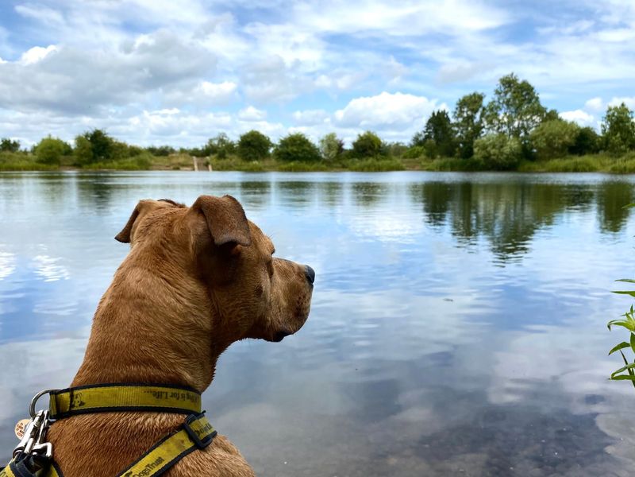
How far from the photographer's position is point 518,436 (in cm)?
471

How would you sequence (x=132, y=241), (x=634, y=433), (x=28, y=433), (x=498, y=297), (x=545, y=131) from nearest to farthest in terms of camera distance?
1. (x=28, y=433)
2. (x=132, y=241)
3. (x=634, y=433)
4. (x=498, y=297)
5. (x=545, y=131)

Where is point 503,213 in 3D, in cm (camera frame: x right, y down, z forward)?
(733, -98, 2095)

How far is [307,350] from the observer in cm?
677

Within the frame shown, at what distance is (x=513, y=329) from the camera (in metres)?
7.41

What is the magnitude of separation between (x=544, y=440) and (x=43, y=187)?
38.4m

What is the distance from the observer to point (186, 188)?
35656 mm

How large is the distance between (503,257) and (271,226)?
759cm

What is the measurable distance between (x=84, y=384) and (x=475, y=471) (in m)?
3.31

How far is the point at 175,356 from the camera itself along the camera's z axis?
220cm

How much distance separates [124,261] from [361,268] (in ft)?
29.8

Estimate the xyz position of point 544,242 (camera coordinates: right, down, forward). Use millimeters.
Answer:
(5970, 94, 14016)

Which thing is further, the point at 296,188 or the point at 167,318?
the point at 296,188

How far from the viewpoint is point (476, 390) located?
18.4 feet

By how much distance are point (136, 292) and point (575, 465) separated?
3.87 m

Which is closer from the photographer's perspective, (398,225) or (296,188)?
(398,225)

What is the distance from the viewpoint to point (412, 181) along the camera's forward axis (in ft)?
167

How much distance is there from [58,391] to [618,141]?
81963mm

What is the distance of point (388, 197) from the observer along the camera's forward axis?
98.3 ft

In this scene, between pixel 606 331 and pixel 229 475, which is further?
pixel 606 331

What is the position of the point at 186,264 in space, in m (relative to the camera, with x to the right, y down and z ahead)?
(-0.57, 0.11, 2.30)

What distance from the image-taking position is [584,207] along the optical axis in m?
22.6

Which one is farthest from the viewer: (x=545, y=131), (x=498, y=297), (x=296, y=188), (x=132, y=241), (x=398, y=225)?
(x=545, y=131)
